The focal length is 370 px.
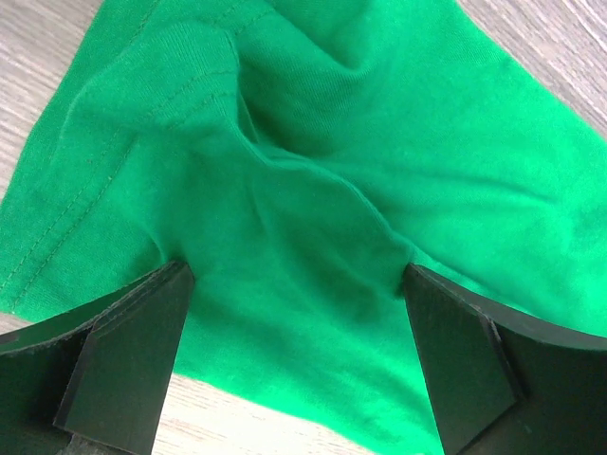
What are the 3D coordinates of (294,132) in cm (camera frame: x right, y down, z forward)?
(-0.4, -3.9, 14.9)

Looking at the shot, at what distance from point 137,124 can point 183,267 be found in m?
0.06

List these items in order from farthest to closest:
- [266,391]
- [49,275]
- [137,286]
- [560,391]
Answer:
[266,391], [49,275], [137,286], [560,391]

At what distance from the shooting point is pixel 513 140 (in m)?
0.17

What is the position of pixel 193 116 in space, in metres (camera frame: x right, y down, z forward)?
(-0.039, -0.040, 0.130)

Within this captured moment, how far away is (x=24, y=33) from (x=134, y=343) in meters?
0.11

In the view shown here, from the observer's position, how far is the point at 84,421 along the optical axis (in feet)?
0.26

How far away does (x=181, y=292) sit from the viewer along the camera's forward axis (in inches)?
5.52

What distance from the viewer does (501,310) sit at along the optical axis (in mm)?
96

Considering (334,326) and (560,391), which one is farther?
(334,326)

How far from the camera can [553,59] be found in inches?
6.83

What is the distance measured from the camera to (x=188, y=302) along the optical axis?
0.489 feet

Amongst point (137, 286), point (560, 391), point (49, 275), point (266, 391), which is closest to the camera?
point (560, 391)

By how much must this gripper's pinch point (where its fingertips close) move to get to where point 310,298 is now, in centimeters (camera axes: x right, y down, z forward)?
(0.6, 1.1, 1.1)

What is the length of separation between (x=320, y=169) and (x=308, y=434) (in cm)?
13.2

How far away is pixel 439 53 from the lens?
6.16 inches

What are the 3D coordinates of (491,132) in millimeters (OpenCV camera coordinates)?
(85, -44, 169)

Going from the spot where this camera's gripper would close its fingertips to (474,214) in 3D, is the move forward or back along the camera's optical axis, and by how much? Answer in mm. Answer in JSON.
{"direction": "forward", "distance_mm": 23}

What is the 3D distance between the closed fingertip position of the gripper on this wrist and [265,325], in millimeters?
29

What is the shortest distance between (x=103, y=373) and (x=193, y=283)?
2.76 inches

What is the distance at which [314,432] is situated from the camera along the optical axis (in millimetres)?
186

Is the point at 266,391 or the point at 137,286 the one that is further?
the point at 266,391

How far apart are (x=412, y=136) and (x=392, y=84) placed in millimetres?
23

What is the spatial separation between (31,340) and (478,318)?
0.323ft

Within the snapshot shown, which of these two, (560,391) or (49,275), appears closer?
(560,391)

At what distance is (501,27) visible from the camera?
0.540ft

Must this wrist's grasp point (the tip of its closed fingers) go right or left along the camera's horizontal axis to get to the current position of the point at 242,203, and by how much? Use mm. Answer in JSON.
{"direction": "left", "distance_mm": 22}
